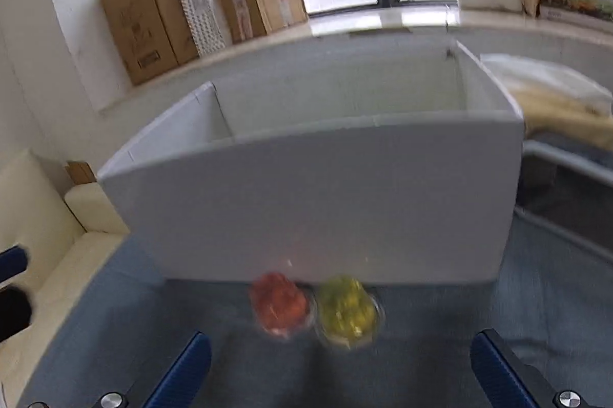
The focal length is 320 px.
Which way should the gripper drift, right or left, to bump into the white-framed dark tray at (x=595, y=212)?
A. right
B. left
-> A.
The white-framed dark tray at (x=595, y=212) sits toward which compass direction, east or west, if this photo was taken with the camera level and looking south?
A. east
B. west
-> B.
